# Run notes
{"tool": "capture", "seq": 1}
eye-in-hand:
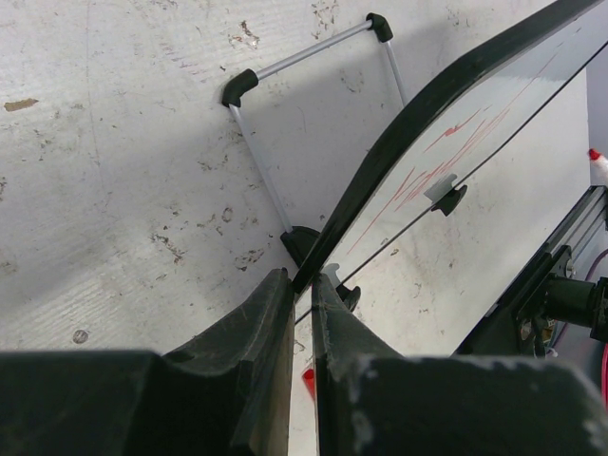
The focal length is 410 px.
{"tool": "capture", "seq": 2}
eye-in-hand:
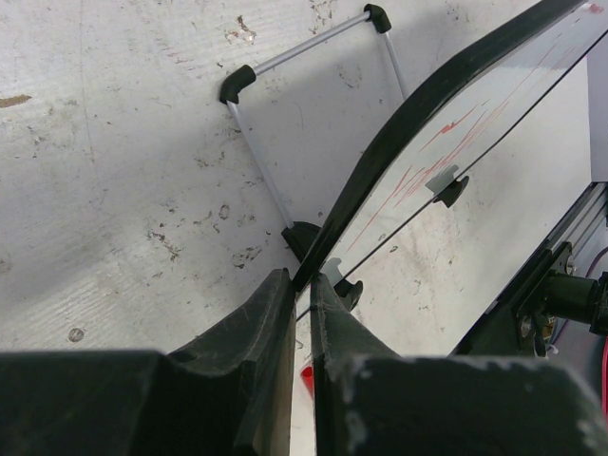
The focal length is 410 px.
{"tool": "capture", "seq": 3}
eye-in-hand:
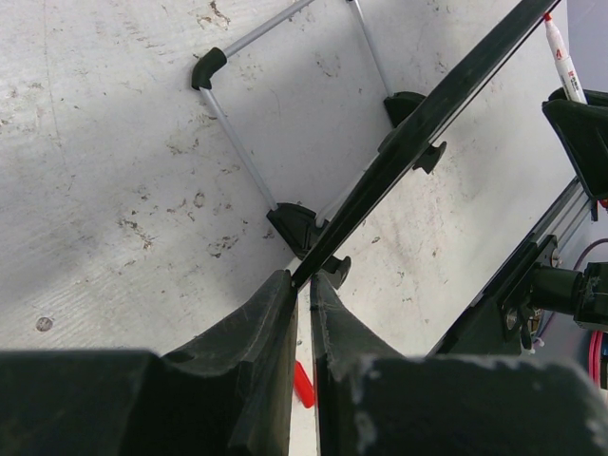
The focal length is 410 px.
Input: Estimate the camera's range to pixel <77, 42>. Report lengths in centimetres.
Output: 19.4 centimetres
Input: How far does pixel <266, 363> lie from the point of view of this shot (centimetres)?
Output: 8.2 centimetres
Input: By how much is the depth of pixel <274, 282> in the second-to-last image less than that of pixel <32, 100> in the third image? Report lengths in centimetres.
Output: 5.8 centimetres
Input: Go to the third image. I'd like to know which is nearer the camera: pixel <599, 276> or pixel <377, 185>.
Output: pixel <377, 185>
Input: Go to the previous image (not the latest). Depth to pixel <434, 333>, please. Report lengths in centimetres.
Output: 40.7 centimetres
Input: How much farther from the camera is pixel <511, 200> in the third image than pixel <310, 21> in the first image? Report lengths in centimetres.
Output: 25.4 centimetres
